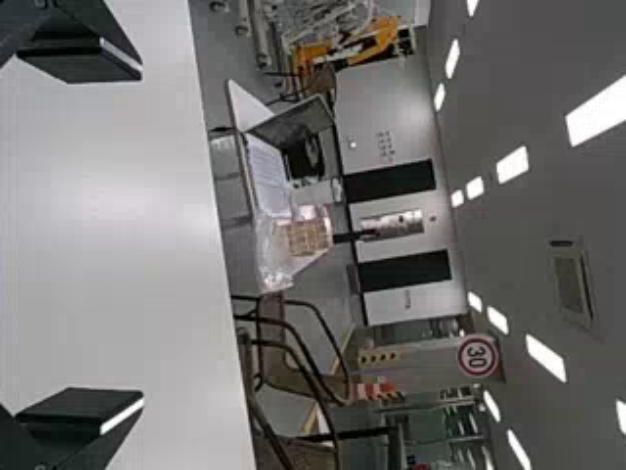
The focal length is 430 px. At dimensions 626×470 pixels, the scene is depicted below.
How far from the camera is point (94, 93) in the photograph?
41.6 centimetres

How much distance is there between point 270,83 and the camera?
471.2 centimetres

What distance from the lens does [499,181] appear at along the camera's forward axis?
564.6 centimetres

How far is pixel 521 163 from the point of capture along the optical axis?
15.473 ft

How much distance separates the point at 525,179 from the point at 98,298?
16.825 ft

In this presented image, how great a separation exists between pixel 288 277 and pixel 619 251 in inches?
113.13

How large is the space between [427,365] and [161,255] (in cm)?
771.4

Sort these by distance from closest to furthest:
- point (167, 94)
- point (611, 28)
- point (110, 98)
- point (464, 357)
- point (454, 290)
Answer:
point (110, 98)
point (167, 94)
point (611, 28)
point (464, 357)
point (454, 290)

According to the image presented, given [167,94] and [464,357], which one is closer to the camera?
[167,94]

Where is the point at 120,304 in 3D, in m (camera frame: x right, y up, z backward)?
(-0.172, -0.063, -0.397)

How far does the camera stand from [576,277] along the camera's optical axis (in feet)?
12.199

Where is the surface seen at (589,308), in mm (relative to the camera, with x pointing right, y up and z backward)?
(2445, -650, -3548)

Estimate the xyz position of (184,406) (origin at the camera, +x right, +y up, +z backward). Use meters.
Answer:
(-0.139, -0.188, -0.478)

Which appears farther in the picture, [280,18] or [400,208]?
[400,208]

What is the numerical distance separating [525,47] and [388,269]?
21.319 ft

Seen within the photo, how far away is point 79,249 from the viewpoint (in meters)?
0.353

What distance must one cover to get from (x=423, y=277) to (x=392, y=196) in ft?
6.606

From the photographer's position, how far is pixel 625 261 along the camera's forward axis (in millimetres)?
2912

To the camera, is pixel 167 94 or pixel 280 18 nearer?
pixel 167 94

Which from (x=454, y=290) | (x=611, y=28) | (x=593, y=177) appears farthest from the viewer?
(x=454, y=290)

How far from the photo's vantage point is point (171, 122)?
56.1 centimetres

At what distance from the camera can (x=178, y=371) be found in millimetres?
478

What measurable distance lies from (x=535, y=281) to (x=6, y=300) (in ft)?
18.072
